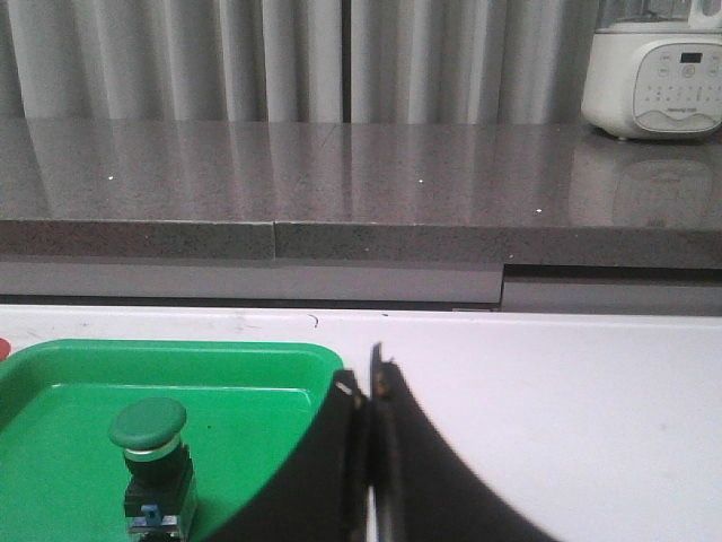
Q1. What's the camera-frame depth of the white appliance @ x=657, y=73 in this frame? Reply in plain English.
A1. The white appliance @ x=657, y=73 lies at roughly 0.835 meters from the camera.

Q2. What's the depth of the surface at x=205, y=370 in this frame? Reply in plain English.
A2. The surface at x=205, y=370 lies at roughly 0.444 meters from the camera.

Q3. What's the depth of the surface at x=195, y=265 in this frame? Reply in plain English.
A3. The surface at x=195, y=265 lies at roughly 0.568 meters from the camera.

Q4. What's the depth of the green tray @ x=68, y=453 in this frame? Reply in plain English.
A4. The green tray @ x=68, y=453 lies at roughly 0.376 meters from the camera.

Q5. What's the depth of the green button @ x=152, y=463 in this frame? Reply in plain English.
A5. The green button @ x=152, y=463 lies at roughly 0.286 meters from the camera.

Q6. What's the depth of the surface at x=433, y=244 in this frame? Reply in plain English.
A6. The surface at x=433, y=244 lies at roughly 0.538 meters from the camera.

